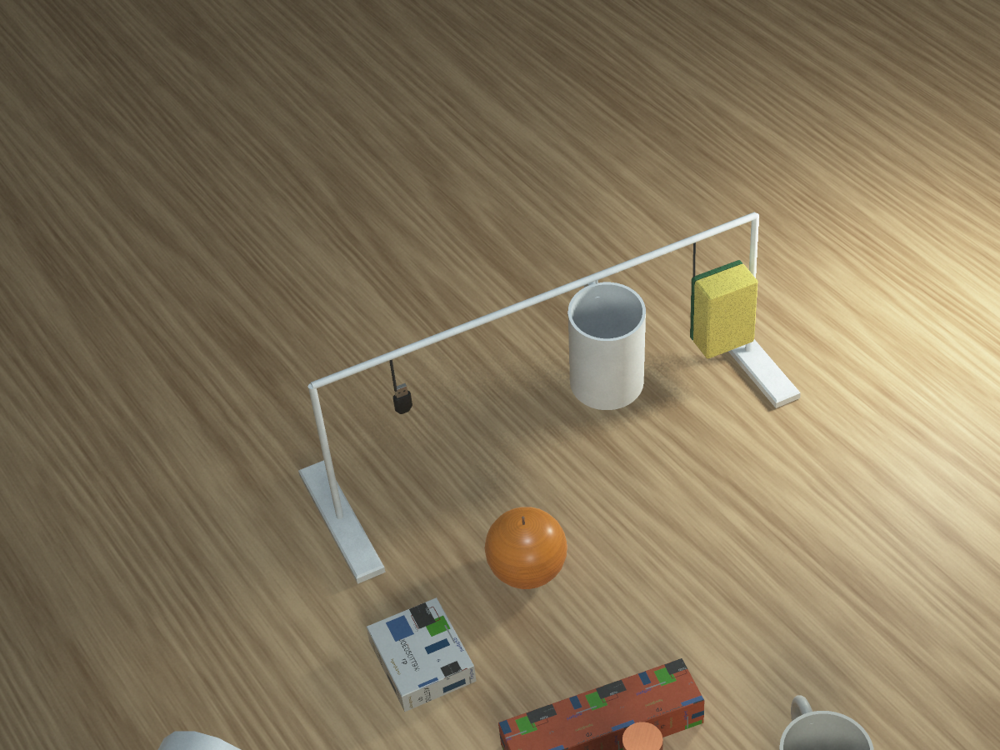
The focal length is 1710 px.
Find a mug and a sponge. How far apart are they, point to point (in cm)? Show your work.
Mug: pixel (607, 360), depth ≈ 165.4 cm
Sponge: pixel (723, 308), depth ≈ 173.1 cm
Gap in the image plane ≈ 13.4 cm
Depth gap = 173.1 − 165.4 = 7.7 cm
Total distance = √(gap in the image plane² + depth gap²) = √(13.4² + 7.7²) = 15.5 cm
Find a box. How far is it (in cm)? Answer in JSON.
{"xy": [610, 712], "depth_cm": 151.9}
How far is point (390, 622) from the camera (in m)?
1.619
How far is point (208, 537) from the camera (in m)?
1.740
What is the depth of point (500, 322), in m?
1.927
